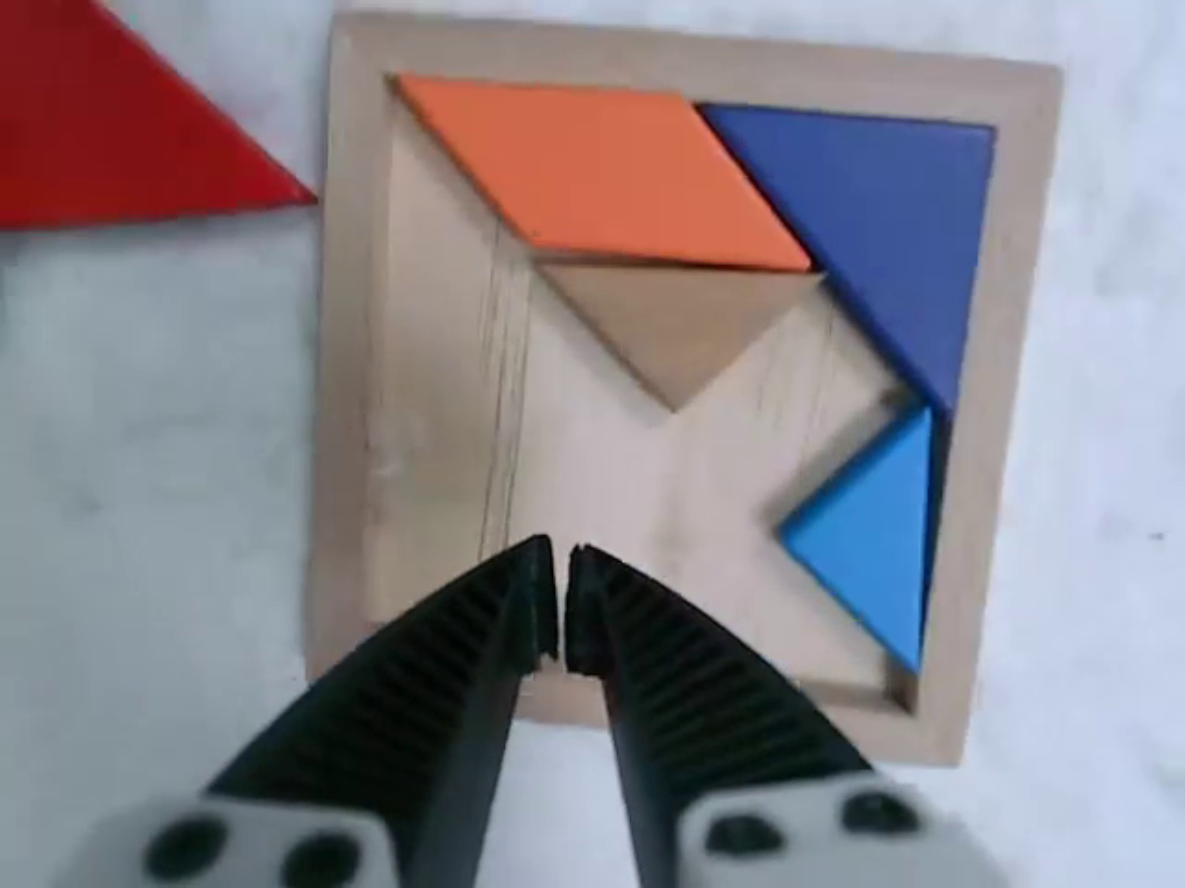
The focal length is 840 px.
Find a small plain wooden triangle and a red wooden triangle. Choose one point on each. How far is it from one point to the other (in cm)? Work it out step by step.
Small plain wooden triangle: pixel (678, 324), depth ~ 15.6 cm
Red wooden triangle: pixel (112, 132), depth ~ 16.0 cm
Offset across the image ~ 11.3 cm
Depth offset = 16.0 - 15.6 = 0.4 cm
Straight-line distance = sqrt(offset across the image**2 + depth offset**2) = sqrt(11.3**2 + 0.4**2) = 11.3 cm
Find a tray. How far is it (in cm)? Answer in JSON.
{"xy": [350, 370], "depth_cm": 16.4}
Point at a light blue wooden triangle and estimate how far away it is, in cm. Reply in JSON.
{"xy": [878, 535], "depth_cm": 15.8}
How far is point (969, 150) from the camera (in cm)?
14.2
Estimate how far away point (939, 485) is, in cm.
15.3
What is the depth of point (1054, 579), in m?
0.16
